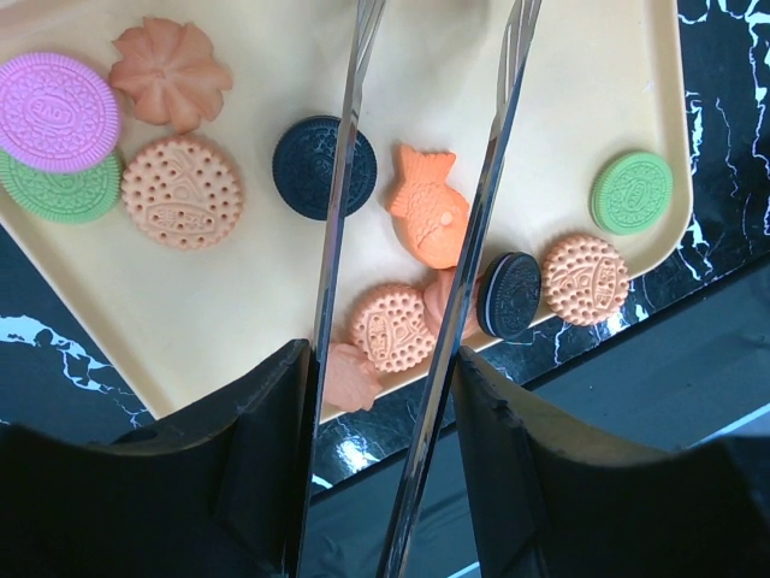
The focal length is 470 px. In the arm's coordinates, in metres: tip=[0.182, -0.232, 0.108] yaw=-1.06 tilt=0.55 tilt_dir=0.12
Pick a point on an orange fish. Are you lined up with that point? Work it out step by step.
Orange fish: pixel (428, 210)
Going straight down, the gripper lands at: (339, 264)
Gap right in the image ~ 0.041 m
Gap up in the image ~ 0.030 m
Image right, in the arm's axes = (cos(yaw), sin(yaw)) = (cos(-1.06), sin(-1.06)) = (0.489, -0.872)
Image up, in the arm's axes = (-sin(yaw), cos(yaw)) = (0.872, 0.489)
Move = gap right * image right + gap up * image up = 0.041 * (0.489, -0.872) + 0.030 * (0.872, 0.489) = (0.046, -0.021) m
New position = tip + move = (0.182, -0.232) + (0.046, -0.021) = (0.228, -0.253) m
Length of the move = sqrt(0.046**2 + (-0.021)**2) = 0.051 m
Lined up (within 0.02 m)? 0.051 >= 0.02, so no
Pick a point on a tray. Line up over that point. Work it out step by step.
Tray: pixel (183, 322)
Going straight down, the gripper lands at: (339, 264)
Gap right in the image ~ -0.078 m
Gap up in the image ~ -0.026 m
Image right, in the arm's axes = (cos(yaw), sin(yaw)) = (cos(-1.06), sin(-1.06)) = (0.489, -0.872)
Image up, in the arm's axes = (-sin(yaw), cos(yaw)) = (0.872, 0.489)
Move = gap right * image right + gap up * image up = -0.078 * (0.489, -0.872) + (-0.026) * (0.872, 0.489) = (-0.061, 0.055) m
New position = tip + move = (0.182, -0.232) + (-0.061, 0.055) = (0.121, -0.177) m
Length of the move = sqrt((-0.061)**2 + 0.055**2) = 0.082 m
Lined up before the move (within 0.02 m)? 0.082 >= 0.02, so no
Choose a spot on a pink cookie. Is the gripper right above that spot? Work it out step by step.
Pink cookie: pixel (60, 117)
Going straight down, the gripper lands at: (339, 264)
Gap right in the image ~ -0.107 m
Gap up in the image ~ 0.069 m
Image right, in the arm's axes = (cos(yaw), sin(yaw)) = (cos(-1.06), sin(-1.06)) = (0.489, -0.872)
Image up, in the arm's axes = (-sin(yaw), cos(yaw)) = (0.872, 0.489)
Move = gap right * image right + gap up * image up = -0.107 * (0.489, -0.872) + 0.069 * (0.872, 0.489) = (0.008, 0.127) m
New position = tip + move = (0.182, -0.232) + (0.008, 0.127) = (0.190, -0.105) m
Length of the move = sqrt(0.008**2 + 0.127**2) = 0.127 m
Lined up (within 0.02 m)? 0.127 >= 0.02, so no
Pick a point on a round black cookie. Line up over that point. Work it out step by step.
Round black cookie: pixel (509, 289)
Going straight down, the gripper lands at: (339, 264)
Gap right in the image ~ 0.081 m
Gap up in the image ~ -0.009 m
Image right, in the arm's axes = (cos(yaw), sin(yaw)) = (cos(-1.06), sin(-1.06)) = (0.489, -0.872)
Image up, in the arm's axes = (-sin(yaw), cos(yaw)) = (0.872, 0.489)
Move = gap right * image right + gap up * image up = 0.081 * (0.489, -0.872) + (-0.009) * (0.872, 0.489) = (0.032, -0.075) m
New position = tip + move = (0.182, -0.232) + (0.032, -0.075) = (0.214, -0.307) m
Length of the move = sqrt(0.032**2 + (-0.075)**2) = 0.082 m
Lined up before the move (within 0.02 m)? 0.082 >= 0.02, so no
